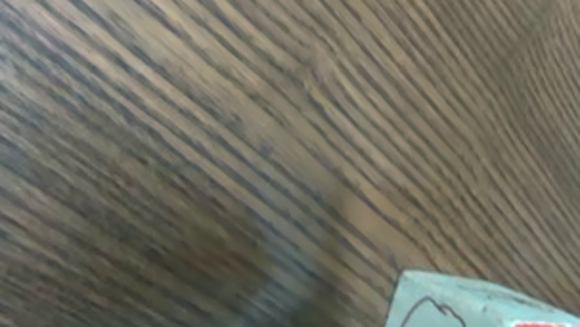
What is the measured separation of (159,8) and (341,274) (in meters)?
0.056

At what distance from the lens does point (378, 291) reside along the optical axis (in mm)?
121

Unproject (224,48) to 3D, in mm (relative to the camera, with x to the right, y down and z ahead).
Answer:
(-10, -18, 99)

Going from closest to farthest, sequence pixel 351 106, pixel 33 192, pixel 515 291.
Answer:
pixel 33 192
pixel 351 106
pixel 515 291

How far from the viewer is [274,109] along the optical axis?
0.343 feet

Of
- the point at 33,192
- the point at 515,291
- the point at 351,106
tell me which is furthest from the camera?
the point at 515,291

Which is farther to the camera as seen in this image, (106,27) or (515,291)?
(515,291)

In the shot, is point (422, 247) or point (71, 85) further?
point (422, 247)

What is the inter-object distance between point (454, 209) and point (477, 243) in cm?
1.2

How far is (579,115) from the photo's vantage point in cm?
14.2

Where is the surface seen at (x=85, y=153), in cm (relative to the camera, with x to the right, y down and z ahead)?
(-2.8, -0.1, 9.2)

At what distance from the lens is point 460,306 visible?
0.107m

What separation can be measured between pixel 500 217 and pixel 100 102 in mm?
87

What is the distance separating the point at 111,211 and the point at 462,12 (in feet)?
0.244

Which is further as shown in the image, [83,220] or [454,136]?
[454,136]

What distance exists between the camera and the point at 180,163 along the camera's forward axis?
0.099 metres

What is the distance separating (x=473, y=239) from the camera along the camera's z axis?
0.430 feet

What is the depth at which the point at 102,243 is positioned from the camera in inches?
3.74

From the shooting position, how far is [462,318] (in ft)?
0.347

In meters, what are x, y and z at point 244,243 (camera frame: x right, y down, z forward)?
(-0.007, 0.013, 0.106)

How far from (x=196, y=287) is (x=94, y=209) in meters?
0.020

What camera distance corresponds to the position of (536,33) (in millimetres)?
131
